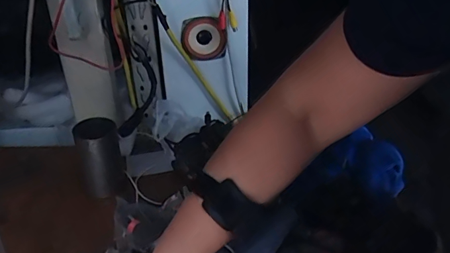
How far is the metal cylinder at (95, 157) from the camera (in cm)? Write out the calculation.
Endpoints: (89, 118), (107, 197)
Physical size: about 13.1 cm
Size in the image = sqrt((107 - 89)^2 + (197 - 118)^2) = 81 px
Focal length: about 410 px
Distance from the camera = focal length * physical size / size in the image = 410 * 13.1 / 81 = 66.3 cm
